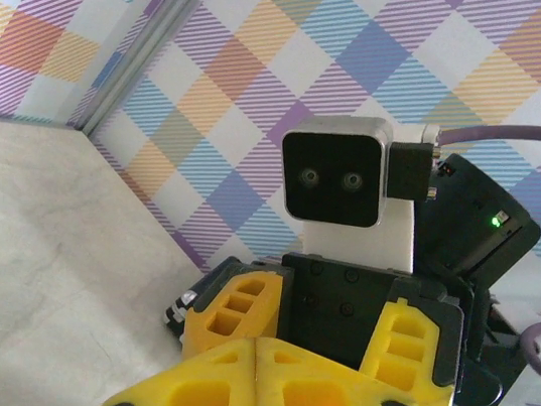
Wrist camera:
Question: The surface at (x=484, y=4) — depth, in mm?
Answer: 627 millimeters

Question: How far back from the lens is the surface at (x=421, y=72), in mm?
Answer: 660 millimeters

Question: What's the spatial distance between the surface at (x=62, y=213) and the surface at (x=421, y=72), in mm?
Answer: 603 millimeters

